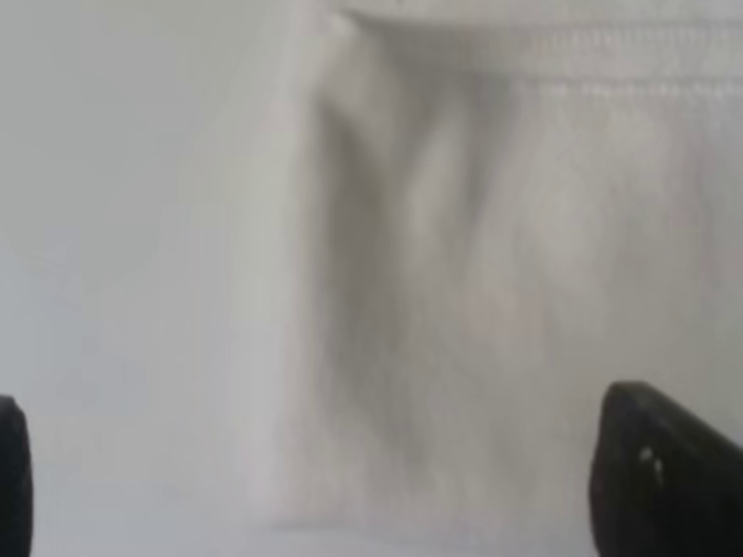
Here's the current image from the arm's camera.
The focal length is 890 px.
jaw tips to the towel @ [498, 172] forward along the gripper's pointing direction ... 16.6 cm
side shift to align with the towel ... right by 6.8 cm
